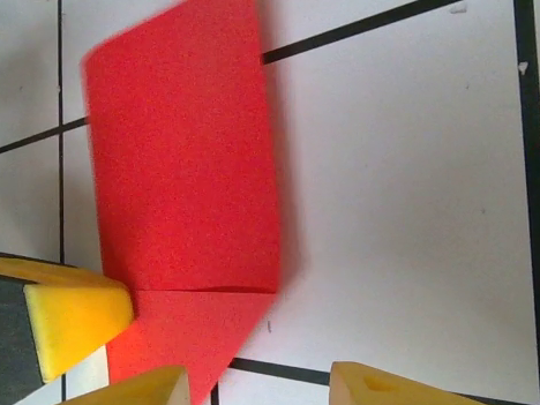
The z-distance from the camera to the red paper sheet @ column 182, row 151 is 17 cm.
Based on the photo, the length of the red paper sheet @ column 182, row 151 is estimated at 14 cm.
